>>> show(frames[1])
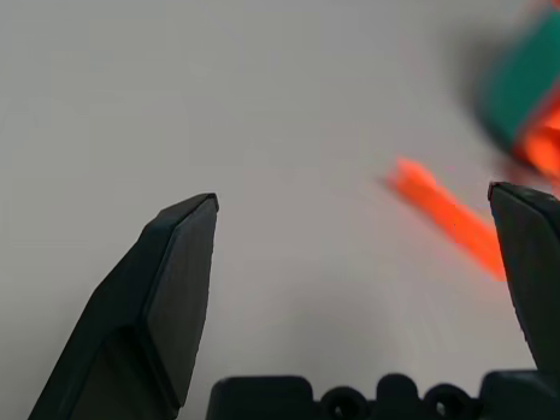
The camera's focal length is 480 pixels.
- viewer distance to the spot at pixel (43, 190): 20.3 cm.
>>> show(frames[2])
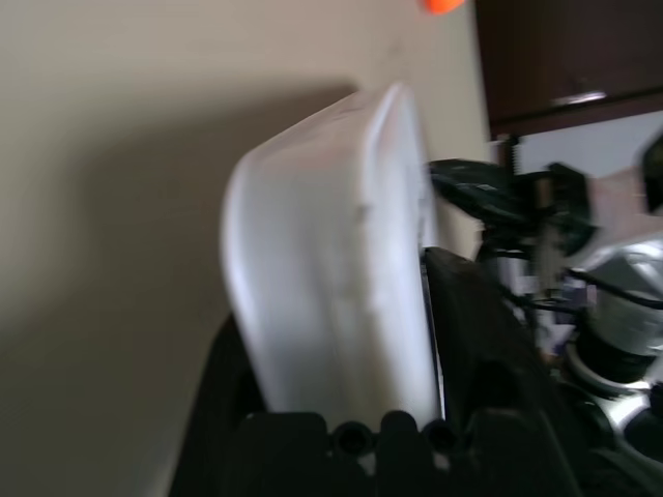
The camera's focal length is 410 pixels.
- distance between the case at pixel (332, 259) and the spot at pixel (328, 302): 0.8 cm.
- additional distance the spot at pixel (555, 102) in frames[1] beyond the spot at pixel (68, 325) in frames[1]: 11.3 cm.
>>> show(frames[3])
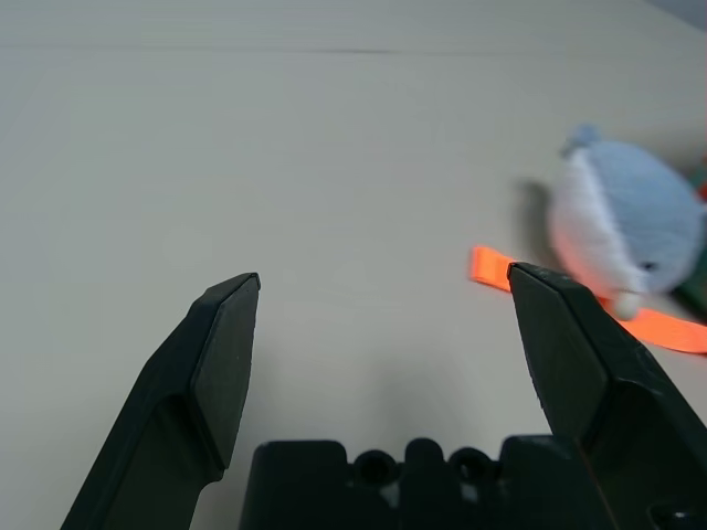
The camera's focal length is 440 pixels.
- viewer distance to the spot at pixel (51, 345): 17.3 cm.
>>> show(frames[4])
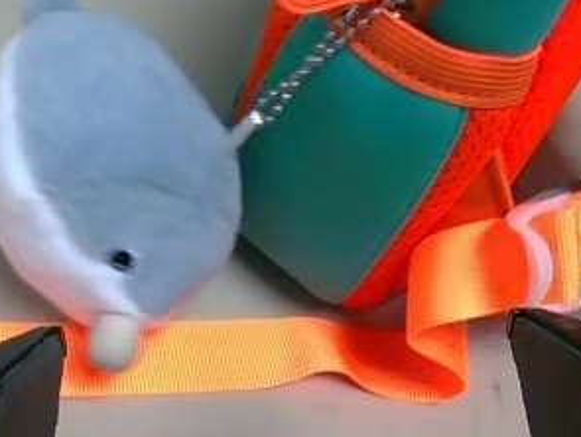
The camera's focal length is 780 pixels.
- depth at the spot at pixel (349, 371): 24.9 cm.
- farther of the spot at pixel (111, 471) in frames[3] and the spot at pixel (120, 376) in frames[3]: The spot at pixel (120, 376) in frames[3].
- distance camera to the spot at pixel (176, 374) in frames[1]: 9.2 cm.
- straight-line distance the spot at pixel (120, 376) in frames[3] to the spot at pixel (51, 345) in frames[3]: 3.1 cm.
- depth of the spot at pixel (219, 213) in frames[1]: 22.6 cm.
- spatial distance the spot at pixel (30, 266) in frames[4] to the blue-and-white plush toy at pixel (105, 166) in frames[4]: 3.1 cm.
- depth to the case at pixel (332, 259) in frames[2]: 7.4 cm.
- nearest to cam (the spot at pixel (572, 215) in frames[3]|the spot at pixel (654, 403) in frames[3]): The spot at pixel (654, 403) in frames[3].
